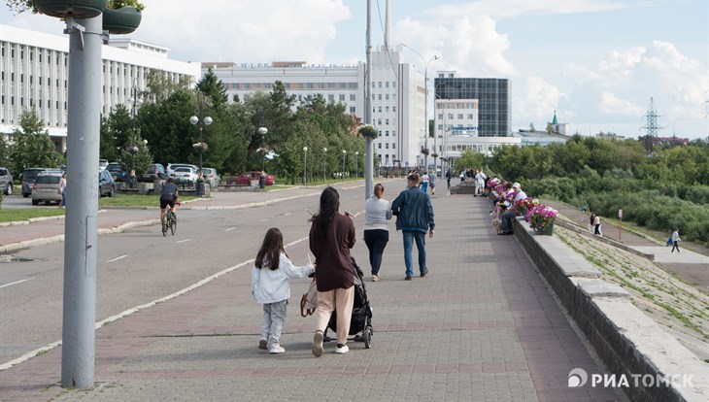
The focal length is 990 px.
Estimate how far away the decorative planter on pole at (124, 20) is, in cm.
861.7
